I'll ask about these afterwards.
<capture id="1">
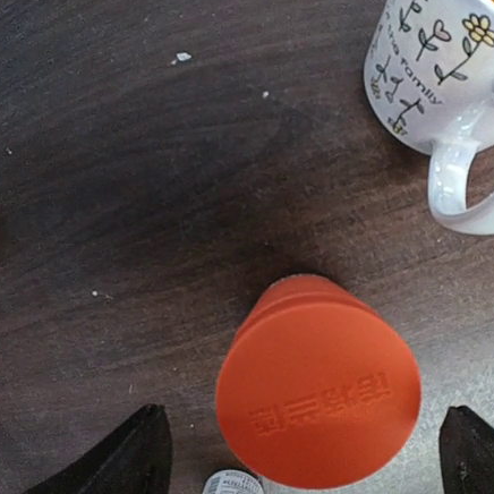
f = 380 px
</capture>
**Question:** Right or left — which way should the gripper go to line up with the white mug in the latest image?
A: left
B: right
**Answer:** B

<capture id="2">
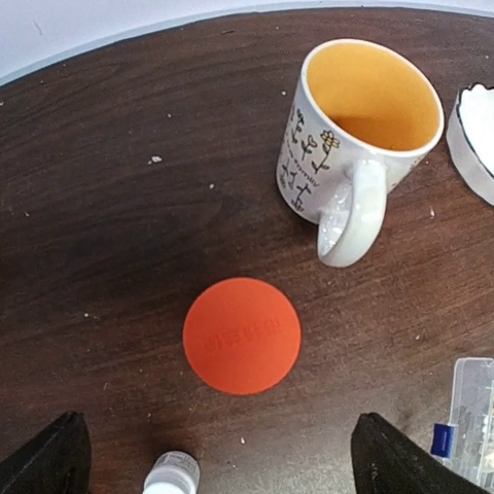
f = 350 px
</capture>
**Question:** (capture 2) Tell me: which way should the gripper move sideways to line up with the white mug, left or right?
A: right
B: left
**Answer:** A

